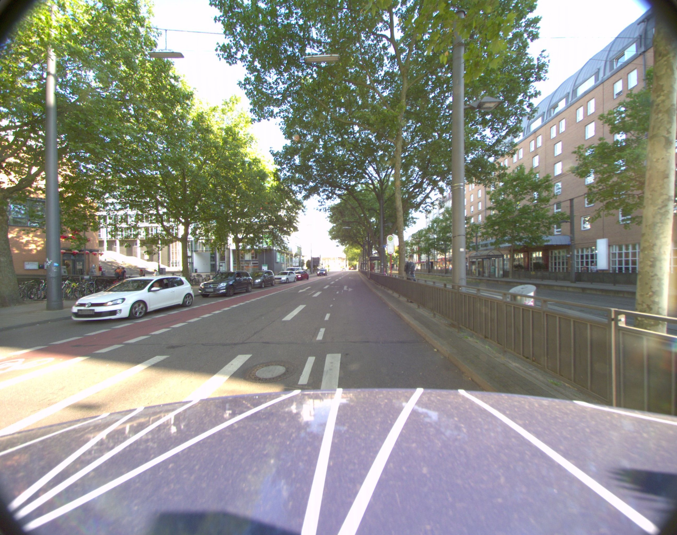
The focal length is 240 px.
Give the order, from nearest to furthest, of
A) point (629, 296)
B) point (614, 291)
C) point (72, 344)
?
point (72, 344) → point (629, 296) → point (614, 291)

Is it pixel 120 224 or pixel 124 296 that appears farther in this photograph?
pixel 120 224

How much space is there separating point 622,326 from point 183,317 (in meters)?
14.1

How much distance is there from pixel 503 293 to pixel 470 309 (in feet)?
43.3

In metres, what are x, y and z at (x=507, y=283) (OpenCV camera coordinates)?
(14.41, 1.13, 20.46)

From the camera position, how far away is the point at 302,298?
13378 mm

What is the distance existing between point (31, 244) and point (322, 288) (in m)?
34.9

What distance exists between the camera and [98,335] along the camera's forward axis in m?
6.64

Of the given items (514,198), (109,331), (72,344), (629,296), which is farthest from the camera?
(514,198)

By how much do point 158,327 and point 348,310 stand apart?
6311 millimetres

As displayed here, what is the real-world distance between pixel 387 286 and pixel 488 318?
9636 millimetres

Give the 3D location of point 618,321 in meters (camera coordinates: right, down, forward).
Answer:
(8.43, 1.55, 7.18)

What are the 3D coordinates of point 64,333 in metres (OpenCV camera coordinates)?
(-8.04, 1.86, 6.95)

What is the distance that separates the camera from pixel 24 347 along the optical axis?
5.81 metres

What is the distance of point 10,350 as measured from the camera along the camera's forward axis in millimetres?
5506

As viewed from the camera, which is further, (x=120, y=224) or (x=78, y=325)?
(x=120, y=224)

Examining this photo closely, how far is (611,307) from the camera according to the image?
959cm

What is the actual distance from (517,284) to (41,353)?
2530 centimetres

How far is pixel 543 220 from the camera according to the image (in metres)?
22.3

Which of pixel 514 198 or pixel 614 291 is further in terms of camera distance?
pixel 514 198

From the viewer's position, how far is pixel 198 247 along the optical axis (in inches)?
2658

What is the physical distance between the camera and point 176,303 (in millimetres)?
10053

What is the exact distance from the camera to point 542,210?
23.7 meters
